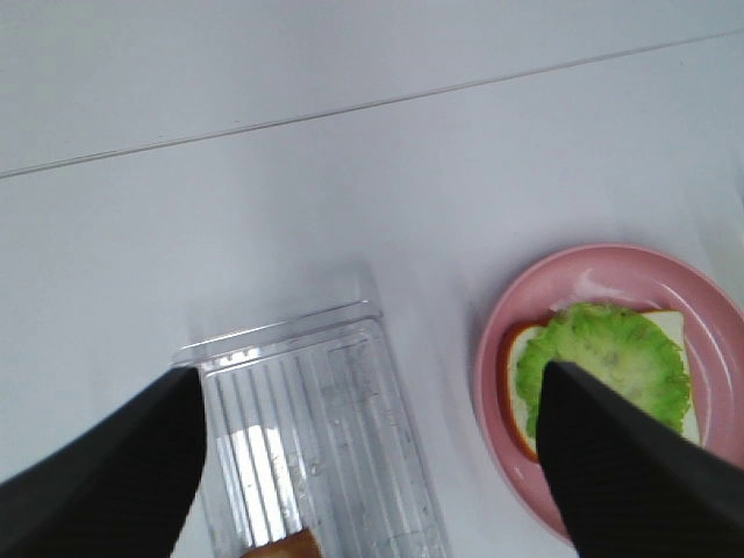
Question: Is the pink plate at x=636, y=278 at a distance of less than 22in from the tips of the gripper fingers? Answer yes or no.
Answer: Yes.

